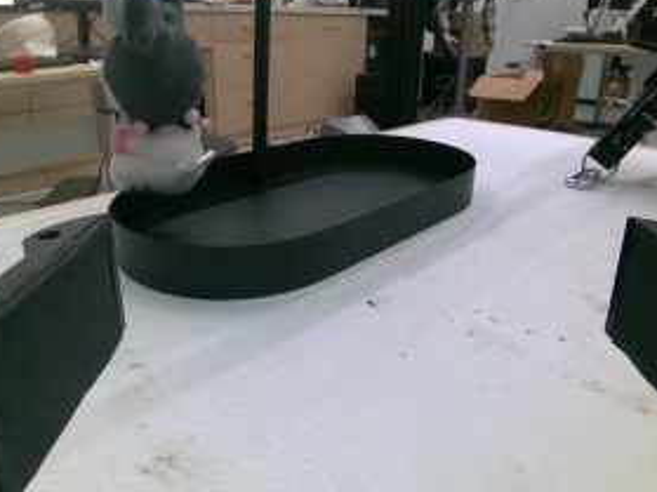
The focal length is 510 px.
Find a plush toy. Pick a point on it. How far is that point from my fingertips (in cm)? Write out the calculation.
Where the fingertips would meet: pixel (357, 243), depth ≈ 11.4 cm
Plush toy: pixel (151, 71), depth ≈ 28.9 cm
Forward = object depth − fingertip depth = 28.9 − 11.4 = 17.5 cm
Right of the fingertips ≈ -10.1 cm
Down from the fingertips ≈ -8.5 cm
Total distance = √(forward² + right² + down²) = √(17.5² + (-10.1)² + (-8.5)²) = 21.9 cm
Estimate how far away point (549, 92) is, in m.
2.25
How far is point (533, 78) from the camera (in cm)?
220.7
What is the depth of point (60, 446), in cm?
16.9
